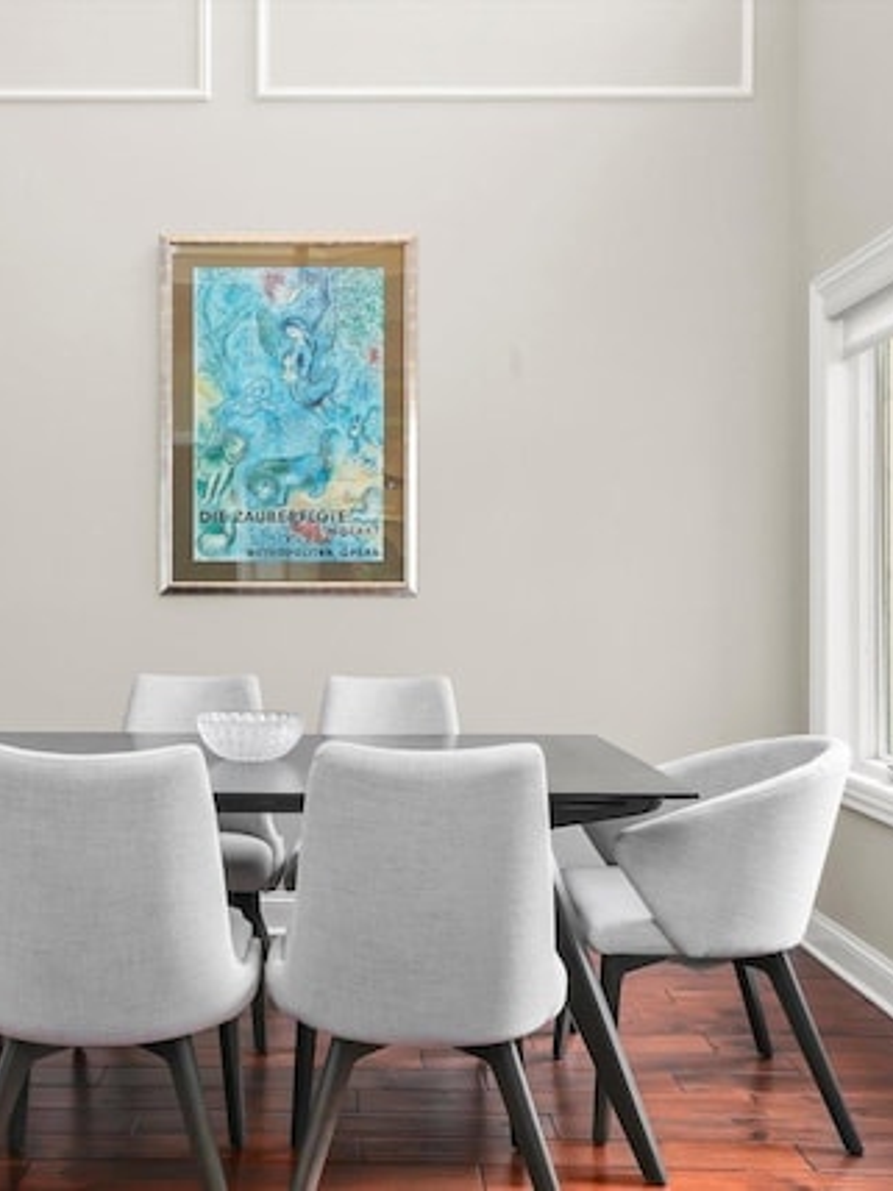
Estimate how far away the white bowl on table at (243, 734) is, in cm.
286.7
